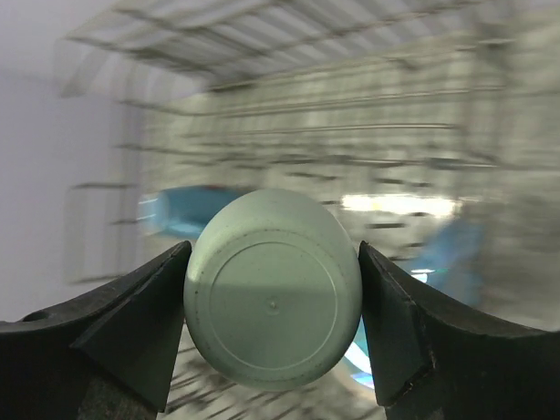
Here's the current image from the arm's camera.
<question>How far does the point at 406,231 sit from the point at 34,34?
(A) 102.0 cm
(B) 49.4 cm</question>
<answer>(B)</answer>
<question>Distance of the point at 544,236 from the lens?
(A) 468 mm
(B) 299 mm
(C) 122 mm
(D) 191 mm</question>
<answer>(B)</answer>
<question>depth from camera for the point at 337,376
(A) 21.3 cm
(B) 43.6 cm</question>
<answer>(B)</answer>
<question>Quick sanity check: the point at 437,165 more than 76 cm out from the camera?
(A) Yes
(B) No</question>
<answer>(B)</answer>
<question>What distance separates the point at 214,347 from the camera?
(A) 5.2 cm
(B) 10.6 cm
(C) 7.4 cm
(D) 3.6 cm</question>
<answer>(B)</answer>
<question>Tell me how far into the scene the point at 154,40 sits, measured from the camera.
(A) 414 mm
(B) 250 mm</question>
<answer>(A)</answer>
